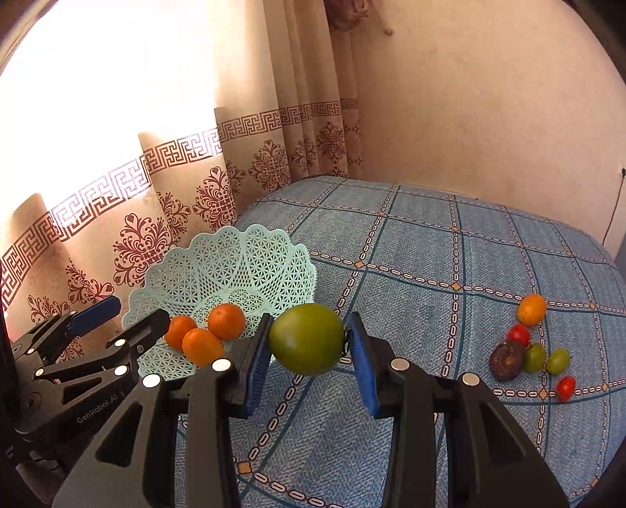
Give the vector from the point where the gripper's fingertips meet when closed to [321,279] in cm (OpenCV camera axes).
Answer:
(1.2, -1.1, 15.8)

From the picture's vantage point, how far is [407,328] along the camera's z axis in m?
0.221

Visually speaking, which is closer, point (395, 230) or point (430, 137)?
point (395, 230)

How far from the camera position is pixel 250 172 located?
56.4 cm

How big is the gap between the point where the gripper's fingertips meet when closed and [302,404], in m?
0.098

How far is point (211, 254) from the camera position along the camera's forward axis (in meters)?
0.300

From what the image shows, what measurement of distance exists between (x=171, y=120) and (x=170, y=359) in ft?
1.211

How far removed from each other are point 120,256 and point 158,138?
21.6cm

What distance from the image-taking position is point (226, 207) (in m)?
0.423

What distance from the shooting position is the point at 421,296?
25.0 cm

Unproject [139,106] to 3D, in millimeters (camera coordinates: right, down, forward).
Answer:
(-289, -257, 268)

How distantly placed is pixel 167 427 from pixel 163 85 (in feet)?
1.495

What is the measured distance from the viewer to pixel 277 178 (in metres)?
0.563

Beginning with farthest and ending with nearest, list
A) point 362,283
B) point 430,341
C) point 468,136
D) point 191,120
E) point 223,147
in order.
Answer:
1. point 468,136
2. point 223,147
3. point 191,120
4. point 362,283
5. point 430,341

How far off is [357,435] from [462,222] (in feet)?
1.178

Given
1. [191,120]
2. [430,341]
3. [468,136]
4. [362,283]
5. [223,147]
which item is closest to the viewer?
[430,341]

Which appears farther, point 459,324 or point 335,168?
point 335,168

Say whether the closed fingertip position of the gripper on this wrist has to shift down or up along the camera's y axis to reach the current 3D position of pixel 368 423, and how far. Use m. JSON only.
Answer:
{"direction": "down", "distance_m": 0.097}

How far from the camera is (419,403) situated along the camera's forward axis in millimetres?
54

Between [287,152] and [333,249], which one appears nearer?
[333,249]

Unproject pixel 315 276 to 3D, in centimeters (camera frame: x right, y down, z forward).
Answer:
(0.4, 1.6, 21.2)

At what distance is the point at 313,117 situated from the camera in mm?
663

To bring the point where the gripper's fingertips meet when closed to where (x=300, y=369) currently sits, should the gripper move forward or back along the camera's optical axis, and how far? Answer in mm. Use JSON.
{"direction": "back", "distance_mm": 33}

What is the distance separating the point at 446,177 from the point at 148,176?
1.100m

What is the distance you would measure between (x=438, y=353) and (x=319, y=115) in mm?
723

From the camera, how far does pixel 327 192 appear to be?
0.477 meters

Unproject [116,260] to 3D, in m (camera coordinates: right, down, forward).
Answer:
(-0.283, 0.004, 0.266)
